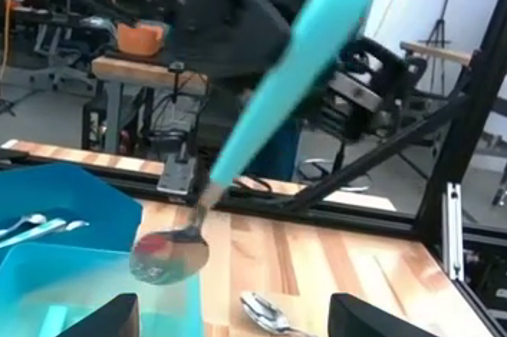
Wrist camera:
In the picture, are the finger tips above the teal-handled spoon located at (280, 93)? no
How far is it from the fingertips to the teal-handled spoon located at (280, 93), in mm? ~113 mm
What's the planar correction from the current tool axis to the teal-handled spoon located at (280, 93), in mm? right 26 mm / up 44 mm
